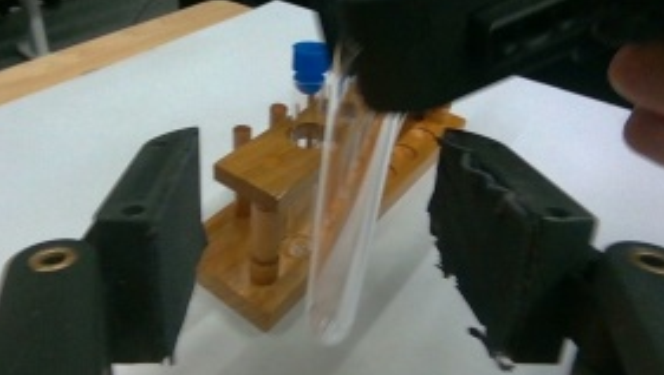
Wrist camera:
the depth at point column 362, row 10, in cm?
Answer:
The camera sees point column 362, row 10 at a depth of 8.4 cm.
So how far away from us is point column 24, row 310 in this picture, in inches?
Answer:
Point column 24, row 310 is at a depth of 2.3 in.
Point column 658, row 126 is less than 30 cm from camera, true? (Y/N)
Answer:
Y
